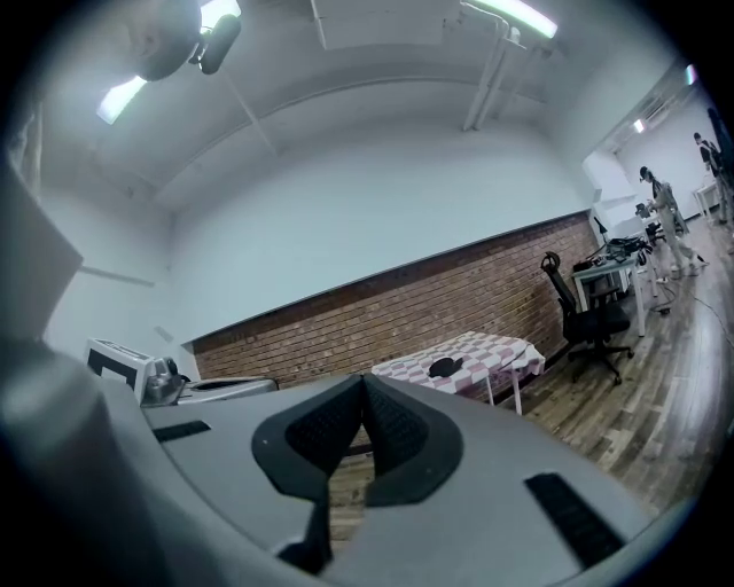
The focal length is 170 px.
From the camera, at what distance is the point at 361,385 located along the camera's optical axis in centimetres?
9.9

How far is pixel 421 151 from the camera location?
1.376 m

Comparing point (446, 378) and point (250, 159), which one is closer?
point (446, 378)

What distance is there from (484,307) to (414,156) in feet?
4.963

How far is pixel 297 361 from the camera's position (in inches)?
51.92

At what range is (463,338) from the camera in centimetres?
113.8

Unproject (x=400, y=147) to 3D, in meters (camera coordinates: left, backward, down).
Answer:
(-0.315, -1.389, -1.399)

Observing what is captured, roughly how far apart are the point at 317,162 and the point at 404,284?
1.399m

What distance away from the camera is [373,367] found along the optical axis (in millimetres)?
1260

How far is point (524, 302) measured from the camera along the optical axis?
1274 millimetres

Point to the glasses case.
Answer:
(443, 367)

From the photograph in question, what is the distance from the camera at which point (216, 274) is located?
1.297m

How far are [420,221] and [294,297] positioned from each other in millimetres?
1135

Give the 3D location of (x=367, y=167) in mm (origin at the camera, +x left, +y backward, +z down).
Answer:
(8, -1361, -1102)

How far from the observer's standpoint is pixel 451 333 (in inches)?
50.50

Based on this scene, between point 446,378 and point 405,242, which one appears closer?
point 446,378

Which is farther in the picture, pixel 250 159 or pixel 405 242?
pixel 250 159

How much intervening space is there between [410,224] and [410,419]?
1378 millimetres
